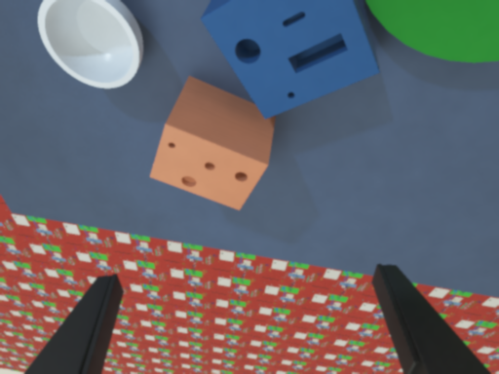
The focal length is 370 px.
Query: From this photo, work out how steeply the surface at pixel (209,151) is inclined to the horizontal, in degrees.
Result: 0
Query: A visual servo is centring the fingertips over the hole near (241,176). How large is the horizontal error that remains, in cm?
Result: 9.1
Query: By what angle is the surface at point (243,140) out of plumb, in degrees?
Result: 0
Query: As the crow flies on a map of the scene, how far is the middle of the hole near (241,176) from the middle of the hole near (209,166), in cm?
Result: 2.5
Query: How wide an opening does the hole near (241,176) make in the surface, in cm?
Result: 1.0
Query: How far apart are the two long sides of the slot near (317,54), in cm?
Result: 1.2
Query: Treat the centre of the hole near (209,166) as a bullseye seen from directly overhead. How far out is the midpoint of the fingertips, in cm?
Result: 9.3
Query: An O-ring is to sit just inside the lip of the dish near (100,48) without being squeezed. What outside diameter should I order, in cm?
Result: 6.2
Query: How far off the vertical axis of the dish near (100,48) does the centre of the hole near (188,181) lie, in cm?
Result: 11.4
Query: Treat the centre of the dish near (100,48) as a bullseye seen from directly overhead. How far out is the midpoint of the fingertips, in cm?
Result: 13.7
